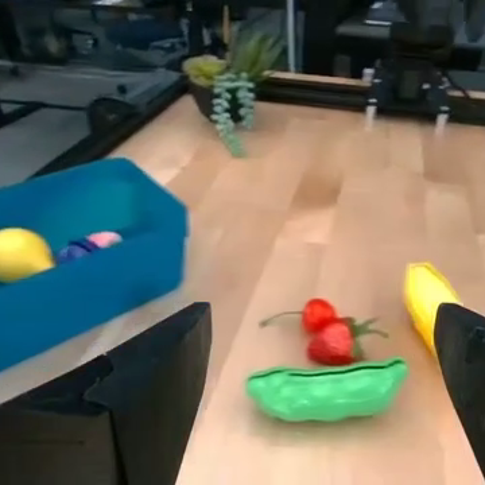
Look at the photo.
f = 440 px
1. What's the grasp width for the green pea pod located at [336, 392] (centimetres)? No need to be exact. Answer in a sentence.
Width-wise, the green pea pod located at [336, 392] comes in at 3 centimetres.
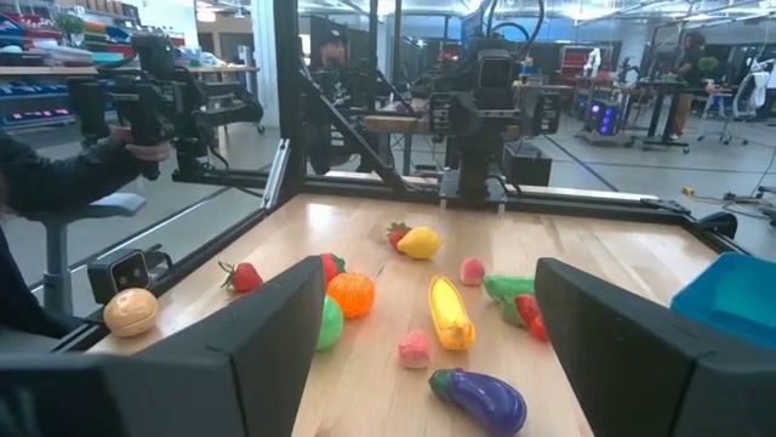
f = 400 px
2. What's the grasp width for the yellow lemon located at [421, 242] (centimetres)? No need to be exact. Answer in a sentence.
Width-wise, the yellow lemon located at [421, 242] comes in at 5 centimetres.
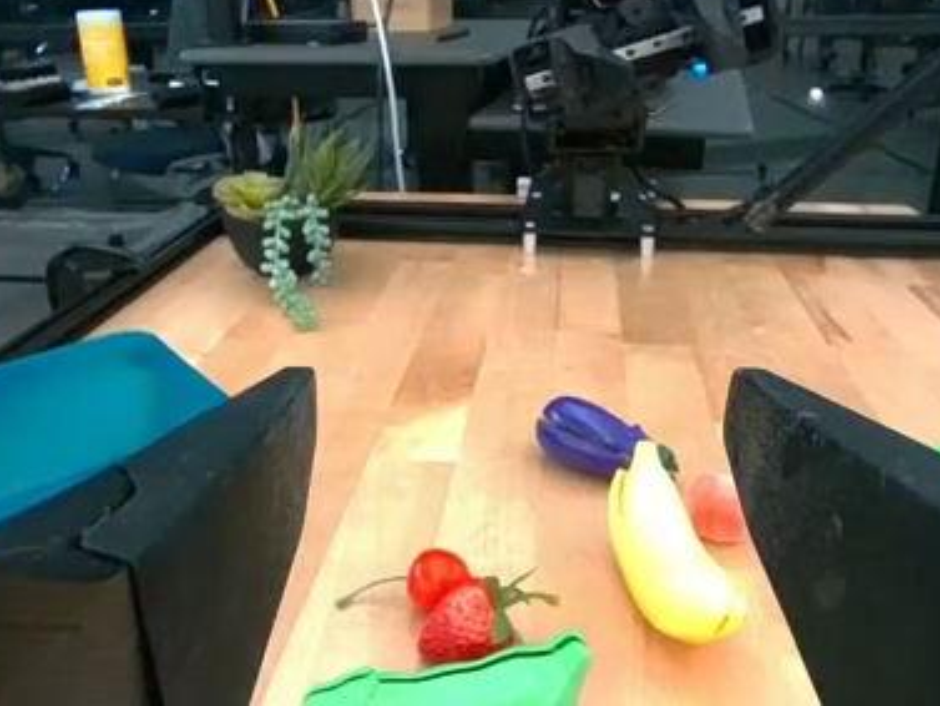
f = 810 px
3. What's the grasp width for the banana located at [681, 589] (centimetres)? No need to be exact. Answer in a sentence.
Width-wise, the banana located at [681, 589] comes in at 3 centimetres.
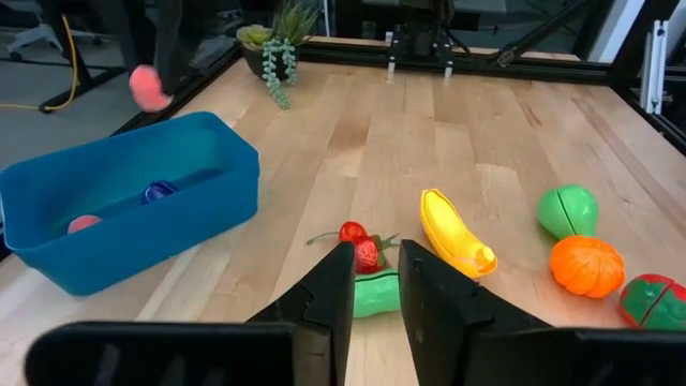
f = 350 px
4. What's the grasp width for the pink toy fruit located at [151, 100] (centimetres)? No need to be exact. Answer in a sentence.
Width-wise, the pink toy fruit located at [151, 100] comes in at 2 centimetres.
